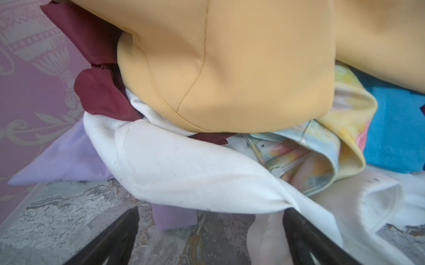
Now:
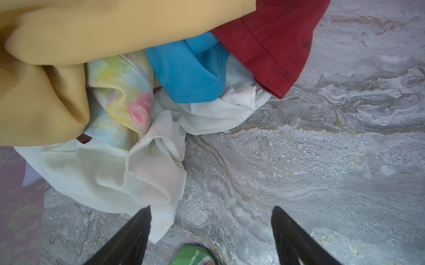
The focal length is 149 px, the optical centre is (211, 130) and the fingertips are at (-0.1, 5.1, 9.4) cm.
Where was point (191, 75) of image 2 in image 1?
[409, 131]
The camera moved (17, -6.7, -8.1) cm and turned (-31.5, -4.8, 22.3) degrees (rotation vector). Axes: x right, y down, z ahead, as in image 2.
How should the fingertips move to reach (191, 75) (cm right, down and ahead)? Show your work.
In image 1: (409, 131)
Lens distortion: small
Corrected for the turn = (409, 131) rotated by (31.5, 4.8, -22.3) degrees = (503, -105)
Shift in x = 503 - 191 = 312 px
Pixels from centre = 503 - 211 = 292 px
Depth = (focal length * move right - pixels from centre * move ahead) / shift = (149 * 17 - 292 * (-8.1)) / 312 = (2533 - (-2365.2)) / 312 = 4898.2 / 312 = 15.7 cm
Right of the camera: about -2.0 cm
Down from the camera: about -5.3 cm
Offset = (right, down, depth) - fingertips = (-2.0, -5.3, 15.7) - (-0.1, 5.1, 9.4) = (-1.9, -10.4, 6.3) cm
If I closed now, would that point be between the fingertips? no
